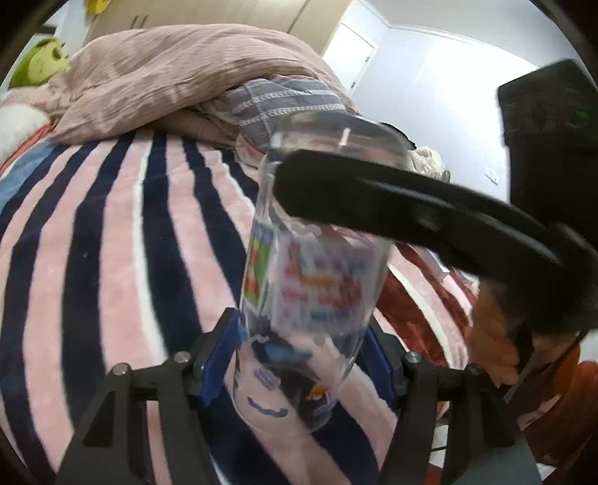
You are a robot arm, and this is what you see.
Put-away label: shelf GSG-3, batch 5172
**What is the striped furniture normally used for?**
sleeping

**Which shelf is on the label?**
GSG-3

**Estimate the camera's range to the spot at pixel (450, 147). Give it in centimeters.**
The camera is 172.4 centimeters from the spot at pixel (450, 147).

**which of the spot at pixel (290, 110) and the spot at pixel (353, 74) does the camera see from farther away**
The spot at pixel (353, 74) lies farther out.

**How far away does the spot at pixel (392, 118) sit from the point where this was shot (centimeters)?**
It's 222.2 centimeters away.

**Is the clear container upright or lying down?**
upright

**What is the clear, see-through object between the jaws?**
a clear plastic container

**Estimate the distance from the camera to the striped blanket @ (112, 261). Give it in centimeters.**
13.5 centimeters.

